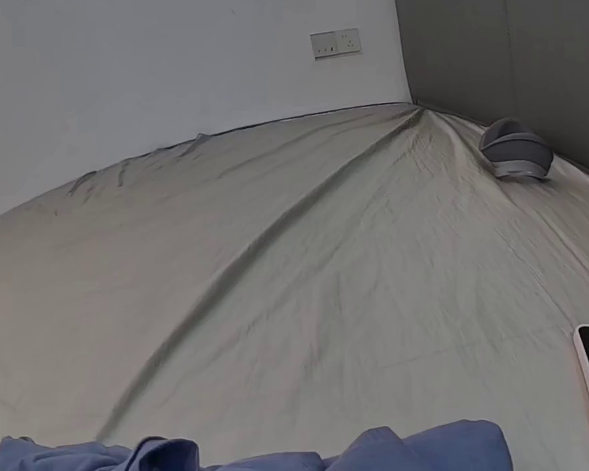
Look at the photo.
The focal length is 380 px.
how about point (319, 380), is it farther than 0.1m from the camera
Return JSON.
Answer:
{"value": true}
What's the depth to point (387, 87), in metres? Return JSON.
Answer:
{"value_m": 1.413}
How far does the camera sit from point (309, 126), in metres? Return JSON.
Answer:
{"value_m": 1.162}
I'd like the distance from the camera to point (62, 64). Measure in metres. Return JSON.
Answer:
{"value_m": 1.242}
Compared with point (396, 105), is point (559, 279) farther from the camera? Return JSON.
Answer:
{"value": false}
